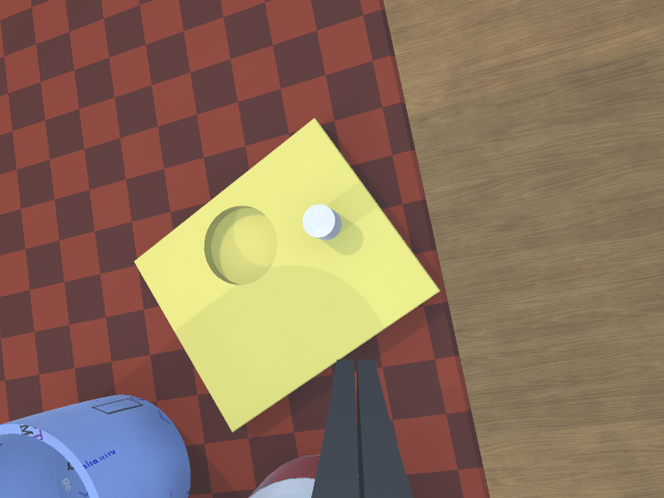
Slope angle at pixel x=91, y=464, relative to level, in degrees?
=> 89 degrees.
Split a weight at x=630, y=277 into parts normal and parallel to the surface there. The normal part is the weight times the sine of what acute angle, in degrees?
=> 90 degrees.
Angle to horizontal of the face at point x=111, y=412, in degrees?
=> 87 degrees.
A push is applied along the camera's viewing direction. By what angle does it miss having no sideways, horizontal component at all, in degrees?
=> 15 degrees.
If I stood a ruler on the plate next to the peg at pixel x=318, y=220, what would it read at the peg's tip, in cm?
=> 1.3 cm.
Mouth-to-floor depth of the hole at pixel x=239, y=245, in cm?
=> 0.7 cm.
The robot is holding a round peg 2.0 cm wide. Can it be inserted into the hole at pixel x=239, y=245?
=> Yep.
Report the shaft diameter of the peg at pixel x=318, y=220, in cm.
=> 1.5 cm.
